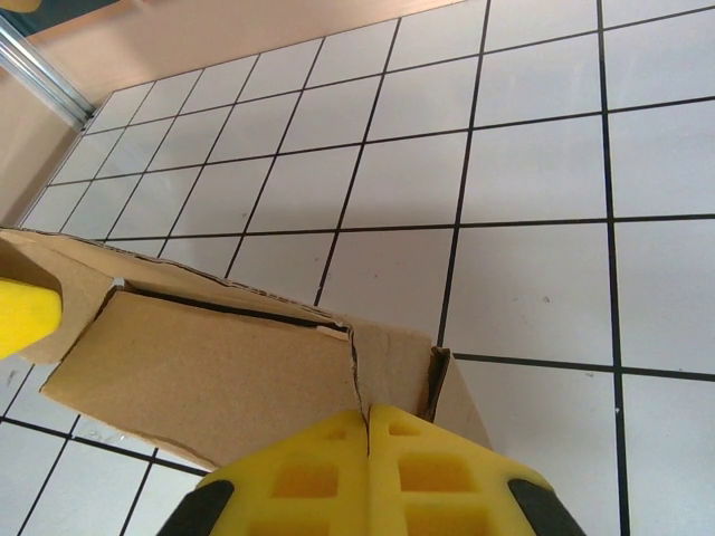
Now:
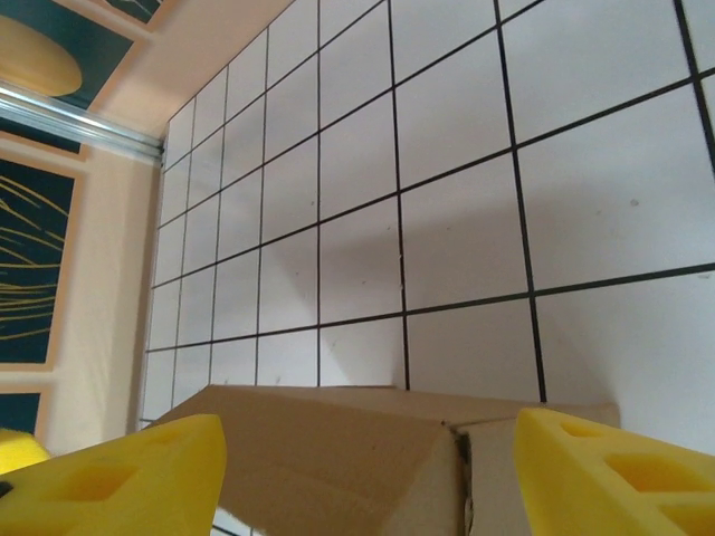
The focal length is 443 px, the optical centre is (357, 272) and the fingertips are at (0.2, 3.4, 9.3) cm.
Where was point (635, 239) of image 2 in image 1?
[541, 330]
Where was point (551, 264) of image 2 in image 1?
[464, 332]
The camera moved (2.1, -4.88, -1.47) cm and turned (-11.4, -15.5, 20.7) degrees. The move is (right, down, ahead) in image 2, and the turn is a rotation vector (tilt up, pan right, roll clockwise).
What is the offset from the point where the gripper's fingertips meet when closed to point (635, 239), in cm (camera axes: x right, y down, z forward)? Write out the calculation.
Same point in image 1: (541, 330)
Lens distortion: small
With the camera's turn undone = (541, 330) rotated by (11.4, 15.5, -20.7) degrees = (698, 139)
Parallax in y = 139 - 239 = -100 px
Pixels from centre = 139 - 272 = -133 px
Depth = (focal length × move down - pixels from centre × move ahead) / parallax = (443 × (-4.88) - (-133) × (-1.47)) / (-100) = (-2161.84 - 195.51) / (-100) = -2357.35 / (-100) = 23.6 cm
Right of the camera ≈ 15.0 cm
Down from the camera ≈ -1.8 cm
Offset = (right, down, depth) - fingertips = (15.0, -1.8, 23.6) - (0.2, 3.4, 9.3) = (14.8, -5.2, 14.3) cm
If I closed now, would that point be between the fingertips? no
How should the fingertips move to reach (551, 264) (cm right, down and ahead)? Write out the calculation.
Same point in image 1: (464, 332)
Lens distortion: small
With the camera's turn undone = (464, 332) rotated by (11.4, 15.5, -20.7) degrees = (601, 177)
Parallax in y = 177 - 264 = -87 px
Pixels from centre = 177 - 272 = -95 px
Depth = (focal length × move down - pixels from centre × move ahead) / parallax = (443 × (-4.88) - (-95) × (-1.47)) / (-87) = (-2161.84 - 139.65) / (-87) = -2301.49 / (-87) = 26.5 cm
Right of the camera = (x - centre x) × depth / focal length = (551 - 357) × 26.5 / 443 = 11.6 cm
Down from the camera = (y - centre y) × depth / focal length = (264 - 272) × 26.5 / 443 = -0.5 cm
Offset = (right, down, depth) - fingertips = (11.6, -0.5, 26.5) - (0.2, 3.4, 9.3) = (11.4, -3.9, 17.2) cm
If I closed now, would that point be between the fingertips? no
